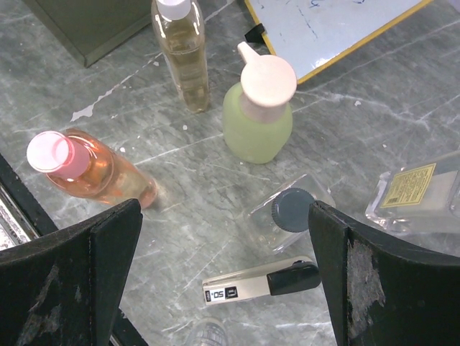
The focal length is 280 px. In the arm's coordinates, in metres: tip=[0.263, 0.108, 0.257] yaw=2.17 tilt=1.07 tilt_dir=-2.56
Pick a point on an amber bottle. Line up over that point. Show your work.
Amber bottle: pixel (183, 57)
Spot straight below the gripper: (227, 216)
Offset right in the picture ≈ -0.046 m
Offset up in the picture ≈ 0.154 m
Picture right, in the arm's axes = (cos(yaw), sin(yaw)) = (cos(2.17), sin(2.17)) = (-0.564, 0.826)
Picture up, in the arm's axes = (-sin(yaw), cos(yaw)) = (-0.826, -0.564)
Move = offset right × picture right + offset up × picture up = -0.046 × (-0.564, 0.826) + 0.154 × (-0.826, -0.564) = (-0.101, -0.125) m
New position = tip + move = (0.263, 0.108) + (-0.101, -0.125) = (0.162, -0.017) m
Length of the move = √((-0.101)² + (-0.125)²) = 0.161 m
Lined up before the move (within 0.02 m)? 0.161 ≥ 0.02, so no
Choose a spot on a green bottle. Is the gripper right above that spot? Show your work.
Green bottle: pixel (259, 115)
Spot straight below the gripper: (227, 216)
Offset right in the picture ≈ 0.028 m
Offset up in the picture ≈ 0.085 m
Picture right, in the arm's axes = (cos(yaw), sin(yaw)) = (cos(2.17), sin(2.17)) = (-0.564, 0.826)
Picture up, in the arm's axes = (-sin(yaw), cos(yaw)) = (-0.826, -0.564)
Move = offset right × picture right + offset up × picture up = 0.028 × (-0.564, 0.826) + 0.085 × (-0.826, -0.564) = (-0.086, -0.025) m
New position = tip + move = (0.263, 0.108) + (-0.086, -0.025) = (0.177, 0.083) m
Length of the move = √((-0.086)² + (-0.025)²) = 0.090 m
Lined up (within 0.02 m)? 0.090 ≥ 0.02, so no
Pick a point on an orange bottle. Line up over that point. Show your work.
Orange bottle: pixel (93, 168)
Spot straight below the gripper: (227, 216)
Offset right in the picture ≈ -0.108 m
Offset up in the picture ≈ 0.031 m
Picture right, in the arm's axes = (cos(yaw), sin(yaw)) = (cos(2.17), sin(2.17)) = (-0.564, 0.826)
Picture up, in the arm's axes = (-sin(yaw), cos(yaw)) = (-0.826, -0.564)
Move = offset right × picture right + offset up × picture up = -0.108 × (-0.564, 0.826) + 0.031 × (-0.826, -0.564) = (0.035, -0.107) m
New position = tip + move = (0.263, 0.108) + (0.035, -0.107) = (0.298, 0.001) m
Length of the move = √(0.035² + (-0.107)²) = 0.113 m
Lined up before the move (within 0.02 m)? 0.113 ≥ 0.02, so no
